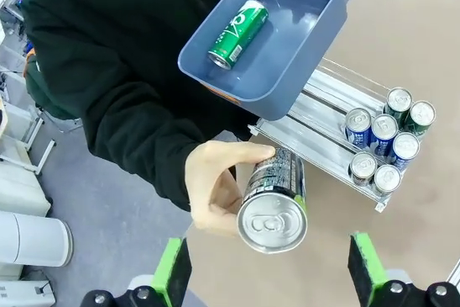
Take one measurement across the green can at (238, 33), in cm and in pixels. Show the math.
Actual size ≈ 5.1 cm
Opposite edges: (227, 25), (250, 42)
Size in pixels = √((250 − 227)² + (42 − 25)²) = 29 px
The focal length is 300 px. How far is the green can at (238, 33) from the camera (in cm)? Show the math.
Distance = focal length × actual size / size in pixels = 300 × 5.1 / 29 = 52.8 cm
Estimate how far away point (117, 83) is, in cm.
46.4
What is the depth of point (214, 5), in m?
0.588
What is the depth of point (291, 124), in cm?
75.2
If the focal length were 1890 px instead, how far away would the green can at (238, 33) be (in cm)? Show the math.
Distance = focal length × actual size / size in pixels = 1890 × 5.1 / 29 = 332.4 cm
